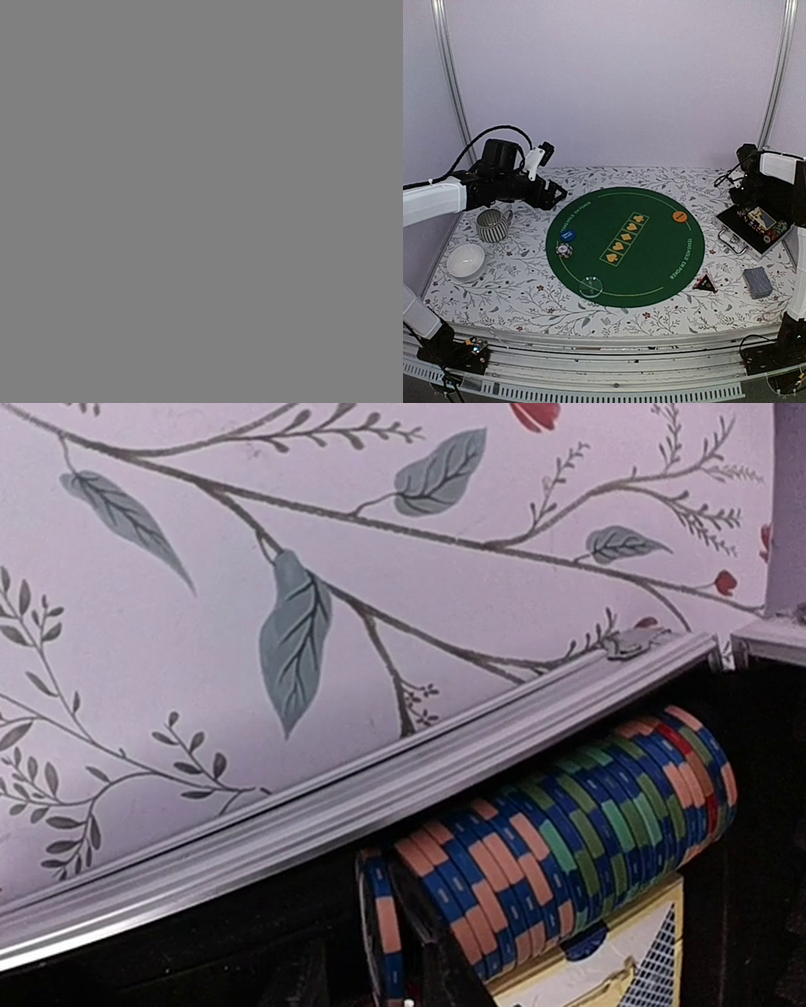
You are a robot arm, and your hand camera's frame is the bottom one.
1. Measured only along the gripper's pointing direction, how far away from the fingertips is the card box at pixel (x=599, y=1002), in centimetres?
0.7
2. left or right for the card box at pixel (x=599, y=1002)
right
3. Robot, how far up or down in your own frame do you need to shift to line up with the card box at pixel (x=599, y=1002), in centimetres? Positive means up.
-4.1
